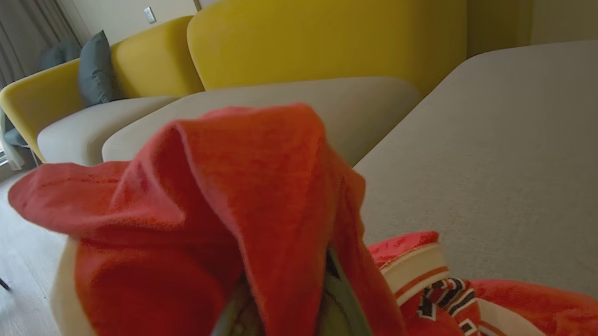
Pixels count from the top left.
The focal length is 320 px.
the spot at pixel 442,22 to the seat at 558,159 dist: 57.1 cm
depth at the dark cushion at 98,66: 184.5 cm
the spot at pixel 31,161 depth: 245.3 cm
camera-to-seat at 558,159 distance: 36.3 cm
straight-line distance the dark cushion at 98,66 to the spot at pixel 160,102: 77.3 cm
closer to viewer the spot at pixel 587,140 vs the spot at pixel 160,102: the spot at pixel 587,140
the spot at pixel 394,212 depth from viewpoint: 36.2 cm
the spot at pixel 406,265 depth value: 18.9 cm
